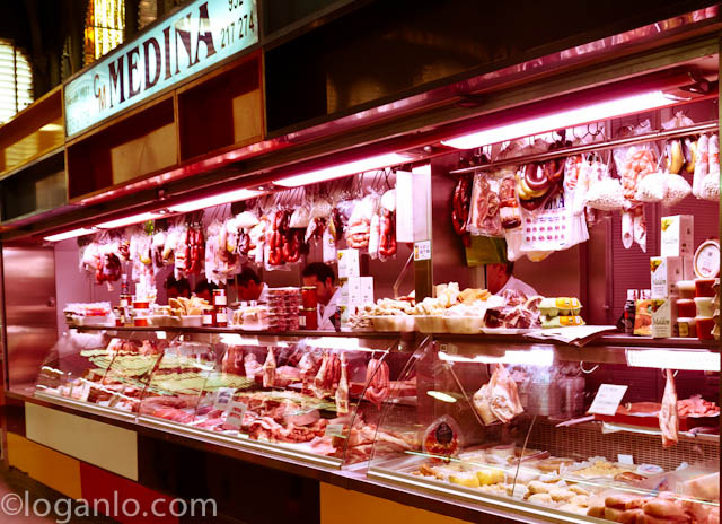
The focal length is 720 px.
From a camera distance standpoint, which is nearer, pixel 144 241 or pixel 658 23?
pixel 658 23

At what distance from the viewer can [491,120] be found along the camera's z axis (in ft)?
9.60

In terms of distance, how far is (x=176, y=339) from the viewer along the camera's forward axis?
5184 millimetres

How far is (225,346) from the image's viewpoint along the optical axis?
4758 millimetres

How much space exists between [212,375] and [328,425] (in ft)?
4.04

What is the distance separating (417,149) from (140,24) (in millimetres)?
3649

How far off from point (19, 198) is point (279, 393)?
16.4 ft

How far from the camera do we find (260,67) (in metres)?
3.88

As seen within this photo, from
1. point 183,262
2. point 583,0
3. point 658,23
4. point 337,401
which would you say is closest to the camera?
point 658,23

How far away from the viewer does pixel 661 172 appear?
3.09 metres

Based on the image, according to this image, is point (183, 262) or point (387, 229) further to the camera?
point (183, 262)

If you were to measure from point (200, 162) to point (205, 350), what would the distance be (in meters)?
1.36

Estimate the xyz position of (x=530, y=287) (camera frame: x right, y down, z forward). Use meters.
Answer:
(1.24, 0.19, 5.24)

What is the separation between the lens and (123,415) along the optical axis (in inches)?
201

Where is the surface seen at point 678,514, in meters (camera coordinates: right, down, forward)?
(1.05, 0.84, 2.37)

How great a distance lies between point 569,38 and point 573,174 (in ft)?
3.95

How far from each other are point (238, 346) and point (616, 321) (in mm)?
2778

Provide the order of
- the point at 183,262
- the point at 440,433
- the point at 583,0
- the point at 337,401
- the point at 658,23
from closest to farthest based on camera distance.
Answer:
the point at 658,23
the point at 583,0
the point at 440,433
the point at 337,401
the point at 183,262

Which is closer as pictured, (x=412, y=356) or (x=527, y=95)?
(x=527, y=95)

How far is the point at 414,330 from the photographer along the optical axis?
3.50m

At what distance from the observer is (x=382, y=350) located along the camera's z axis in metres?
3.59

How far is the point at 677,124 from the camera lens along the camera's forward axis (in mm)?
3115

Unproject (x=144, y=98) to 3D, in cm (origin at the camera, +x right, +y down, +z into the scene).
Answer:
(-150, -113, 496)
